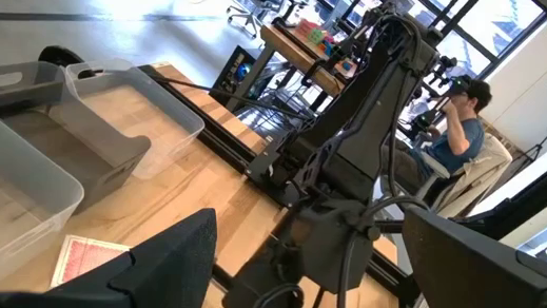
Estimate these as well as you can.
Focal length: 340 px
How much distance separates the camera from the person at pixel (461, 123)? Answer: 204.3 centimetres
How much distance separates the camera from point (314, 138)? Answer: 63.7 centimetres
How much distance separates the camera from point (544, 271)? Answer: 6.3 centimetres
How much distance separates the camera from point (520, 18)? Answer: 398.7 centimetres
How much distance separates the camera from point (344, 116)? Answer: 58.3 centimetres
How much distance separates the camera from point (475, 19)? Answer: 416.2 centimetres
